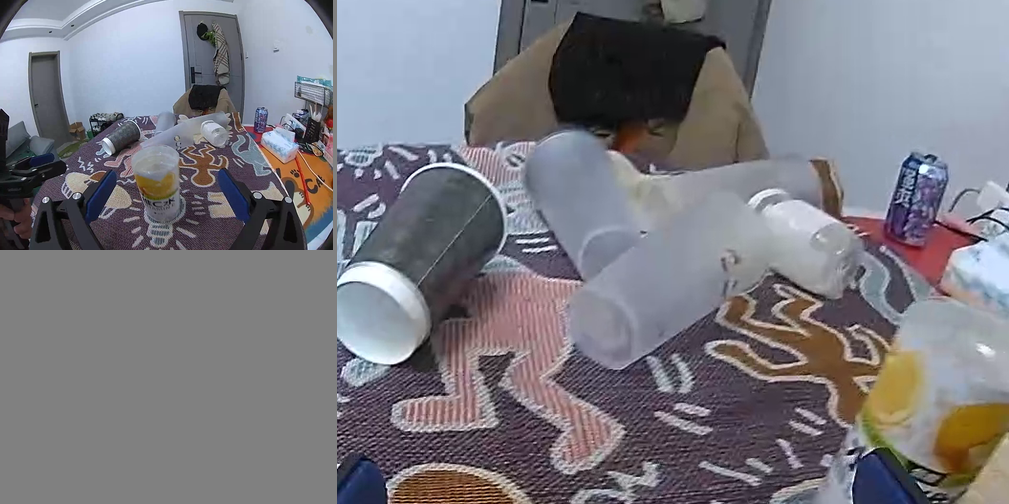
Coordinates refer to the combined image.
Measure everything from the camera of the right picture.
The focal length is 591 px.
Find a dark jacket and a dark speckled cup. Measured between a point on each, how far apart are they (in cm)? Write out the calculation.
Dark jacket: pixel (632, 83), depth ≈ 109.0 cm
Dark speckled cup: pixel (422, 264), depth ≈ 33.4 cm
Offset in the image plane ≈ 41.5 cm
Depth offset = 109.0 - 33.4 = 75.6 cm
Straight-line distance = sqrt(offset in the image plane^2 + depth offset^2) = sqrt(41.5^2 + 75.6^2) = 86.2 cm
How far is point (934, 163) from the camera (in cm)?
65.8
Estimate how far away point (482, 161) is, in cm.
60.3
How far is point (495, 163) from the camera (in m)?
0.604
